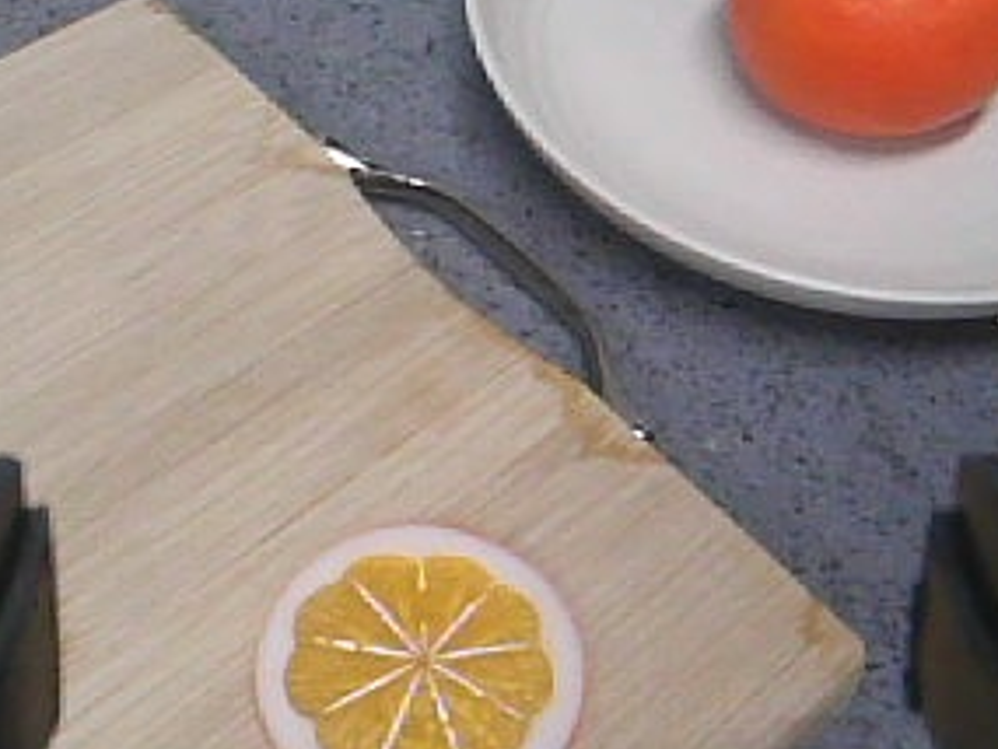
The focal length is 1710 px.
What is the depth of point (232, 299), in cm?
36.8
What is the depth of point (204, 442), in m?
0.34
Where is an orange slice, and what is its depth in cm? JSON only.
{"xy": [421, 649], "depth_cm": 31.1}
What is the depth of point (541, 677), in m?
0.31
